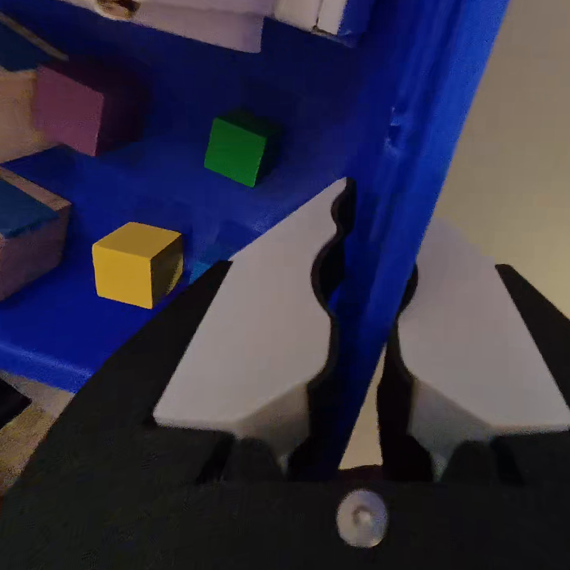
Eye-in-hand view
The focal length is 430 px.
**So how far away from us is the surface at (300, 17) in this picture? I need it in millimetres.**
Roughly 103mm

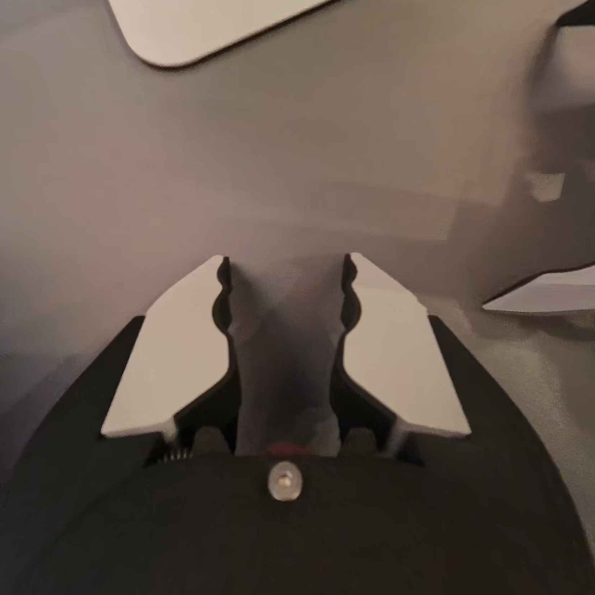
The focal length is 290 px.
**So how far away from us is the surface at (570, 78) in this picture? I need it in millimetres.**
Roughly 151mm

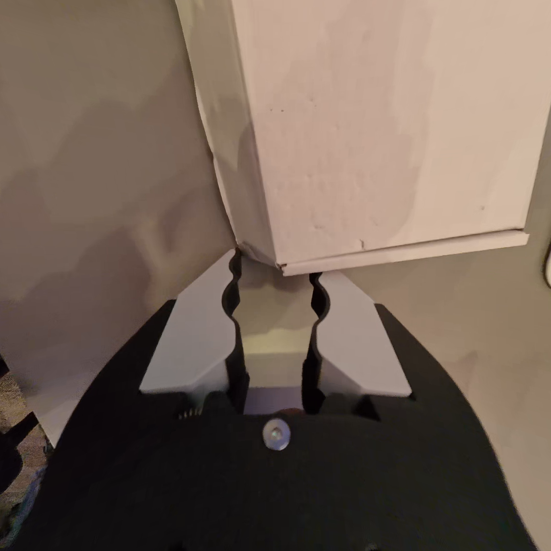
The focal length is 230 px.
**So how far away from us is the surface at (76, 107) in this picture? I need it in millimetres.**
Roughly 131mm

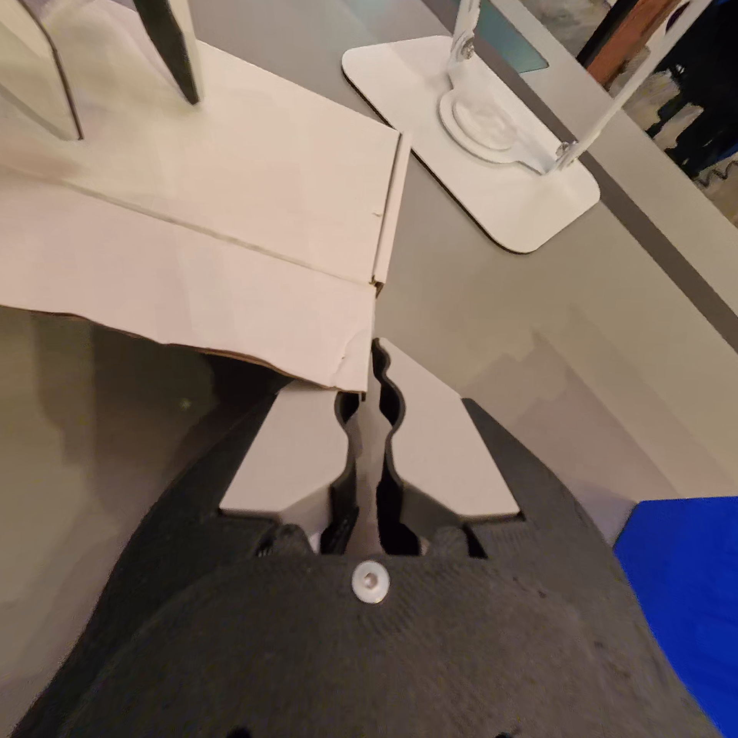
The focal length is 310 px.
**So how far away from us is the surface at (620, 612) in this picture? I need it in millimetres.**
Roughly 50mm

